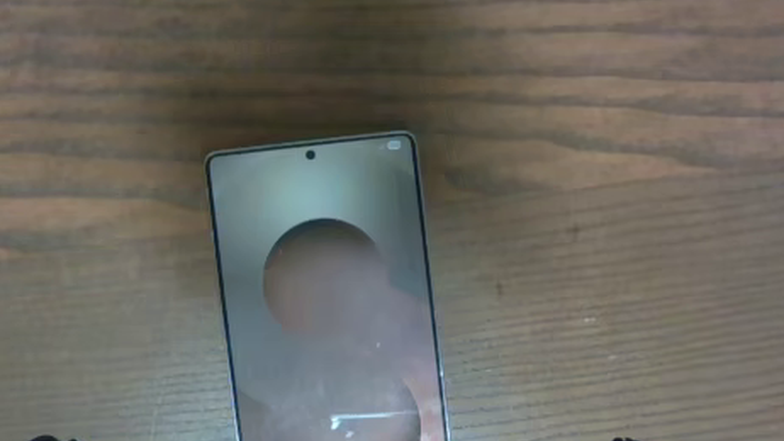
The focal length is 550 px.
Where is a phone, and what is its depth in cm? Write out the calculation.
Pixel: (319, 233)
Edge pixels: (230, 372), (436, 349)
Size in the image = √((436 - 230)² + (372 - 349)²) = 207 px
Actual size ≈ 7.4 cm
Depth = focal length · actual size / size in the image = 550 · 7.4 / 207 = 19.7 cm
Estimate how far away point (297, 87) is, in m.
0.205
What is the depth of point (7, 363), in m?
0.200
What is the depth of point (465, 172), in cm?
21.0
